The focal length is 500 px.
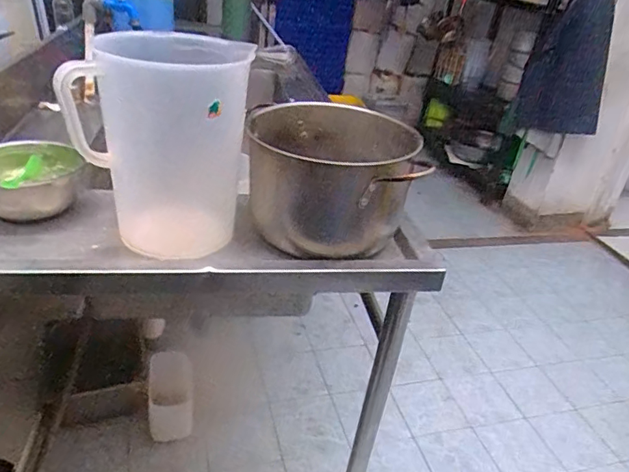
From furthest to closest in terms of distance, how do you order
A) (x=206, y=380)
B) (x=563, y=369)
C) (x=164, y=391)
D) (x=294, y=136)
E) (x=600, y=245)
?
(x=600, y=245)
(x=563, y=369)
(x=206, y=380)
(x=164, y=391)
(x=294, y=136)

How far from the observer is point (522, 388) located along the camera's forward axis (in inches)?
66.76

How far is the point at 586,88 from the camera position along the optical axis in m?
2.082

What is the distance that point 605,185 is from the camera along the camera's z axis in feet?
8.090

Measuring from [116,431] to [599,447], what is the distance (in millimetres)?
1424

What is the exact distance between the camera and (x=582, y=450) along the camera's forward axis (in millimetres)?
1502

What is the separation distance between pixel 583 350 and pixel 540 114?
113.0cm

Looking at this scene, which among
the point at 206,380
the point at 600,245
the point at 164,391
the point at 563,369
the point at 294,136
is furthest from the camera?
the point at 600,245

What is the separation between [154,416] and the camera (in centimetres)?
136.5

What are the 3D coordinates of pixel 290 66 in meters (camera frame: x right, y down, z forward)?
(-0.088, -0.611, 1.807)

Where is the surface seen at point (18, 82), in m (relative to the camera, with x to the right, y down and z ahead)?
(-0.694, -0.359, 1.175)

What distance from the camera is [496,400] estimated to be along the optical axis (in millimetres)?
1647

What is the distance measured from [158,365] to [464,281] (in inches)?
56.26

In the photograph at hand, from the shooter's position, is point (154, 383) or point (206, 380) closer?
point (154, 383)

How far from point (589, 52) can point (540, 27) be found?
0.256 metres

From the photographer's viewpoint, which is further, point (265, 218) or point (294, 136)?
point (294, 136)

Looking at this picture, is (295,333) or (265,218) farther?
(295,333)

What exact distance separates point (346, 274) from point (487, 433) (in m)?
1.113

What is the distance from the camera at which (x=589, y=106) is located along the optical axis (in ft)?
7.010

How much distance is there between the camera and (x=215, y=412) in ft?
5.207

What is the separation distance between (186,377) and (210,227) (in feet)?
2.709

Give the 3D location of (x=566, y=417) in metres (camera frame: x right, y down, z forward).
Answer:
(0.807, 0.580, 1.601)

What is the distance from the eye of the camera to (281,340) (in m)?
1.777
